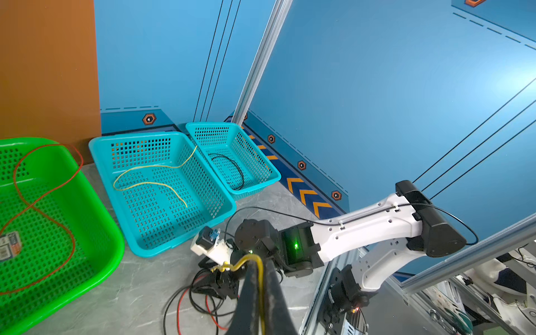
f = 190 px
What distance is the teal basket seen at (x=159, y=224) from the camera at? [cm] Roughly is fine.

51 cm

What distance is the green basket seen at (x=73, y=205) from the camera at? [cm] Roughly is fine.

43 cm

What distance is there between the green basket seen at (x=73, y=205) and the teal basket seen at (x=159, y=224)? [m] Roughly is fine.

0.18 m

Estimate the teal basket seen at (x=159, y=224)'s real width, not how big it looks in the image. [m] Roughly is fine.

0.26 m

